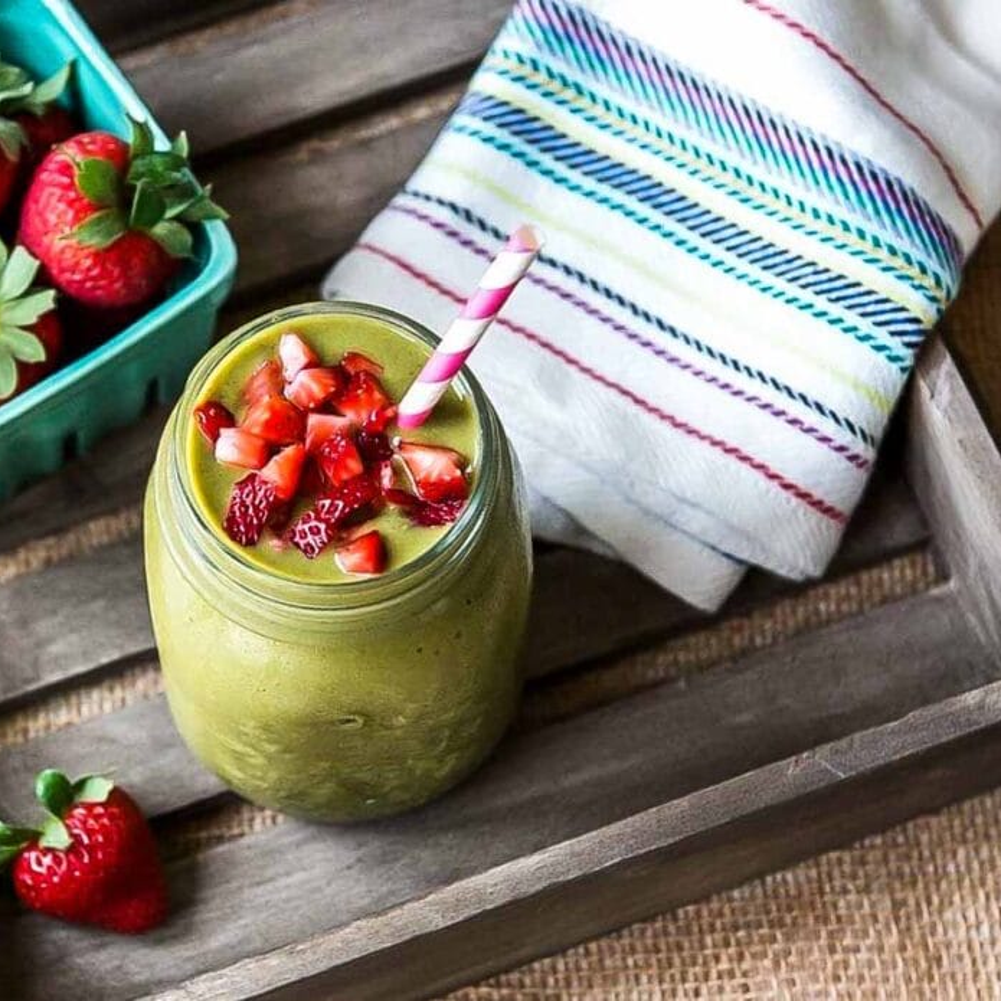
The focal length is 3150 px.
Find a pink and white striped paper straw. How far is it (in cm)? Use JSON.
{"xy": [470, 326], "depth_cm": 62.8}
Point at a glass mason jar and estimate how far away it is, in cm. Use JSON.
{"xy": [339, 644], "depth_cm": 66.0}
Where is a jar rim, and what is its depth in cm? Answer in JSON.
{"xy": [355, 588], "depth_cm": 63.8}
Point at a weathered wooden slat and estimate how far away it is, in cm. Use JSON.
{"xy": [113, 627], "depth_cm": 77.3}
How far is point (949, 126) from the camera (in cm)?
77.9
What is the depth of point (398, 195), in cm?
80.1
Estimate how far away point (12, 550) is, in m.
0.784
